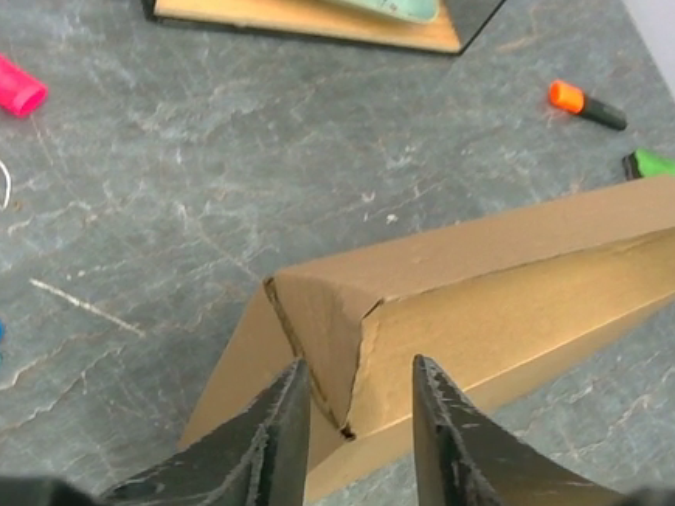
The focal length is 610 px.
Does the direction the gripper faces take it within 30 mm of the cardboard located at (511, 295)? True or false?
False.
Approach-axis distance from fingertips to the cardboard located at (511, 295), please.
69 mm.
